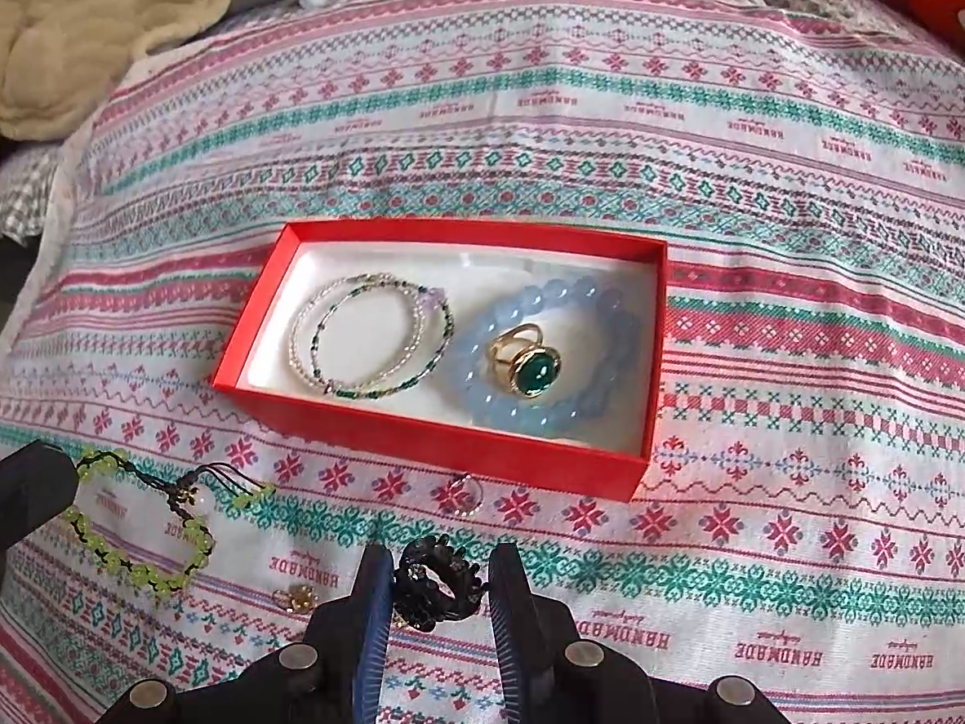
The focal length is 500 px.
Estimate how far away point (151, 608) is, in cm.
22.5
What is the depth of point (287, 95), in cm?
34.8
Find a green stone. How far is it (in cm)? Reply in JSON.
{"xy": [538, 373], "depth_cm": 18.0}
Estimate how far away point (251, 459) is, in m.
0.245
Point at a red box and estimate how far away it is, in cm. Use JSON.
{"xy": [474, 450], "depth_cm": 18.3}
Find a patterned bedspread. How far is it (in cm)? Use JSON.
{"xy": [864, 521], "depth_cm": 15.6}
